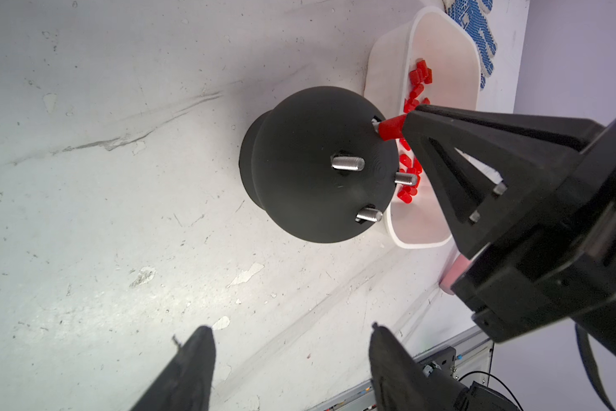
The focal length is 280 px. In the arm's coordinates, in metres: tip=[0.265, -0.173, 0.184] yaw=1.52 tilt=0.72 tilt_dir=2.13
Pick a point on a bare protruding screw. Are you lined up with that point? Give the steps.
Bare protruding screw: at (349, 163)
Spot straight below the gripper: (178, 234)
Gap right in the image ≈ 0.073 m
Gap up in the image ≈ 0.055 m
Image right, in the arm's axes = (cos(yaw), sin(yaw)) = (cos(1.52), sin(1.52)) = (0.051, 0.999)
Image up, in the arm's axes = (-sin(yaw), cos(yaw)) = (-0.999, 0.051)
Move = gap right × image right + gap up × image up = 0.073 × (0.051, 0.999) + 0.055 × (-0.999, 0.051) = (-0.051, 0.076) m
Target = tip + move = (0.265, -0.173) + (-0.051, 0.076) = (0.214, -0.097) m
Length of the move = √((-0.051)² + 0.076²) = 0.092 m
Lined up (within 0.02 m)? 0.092 ≥ 0.02, so no
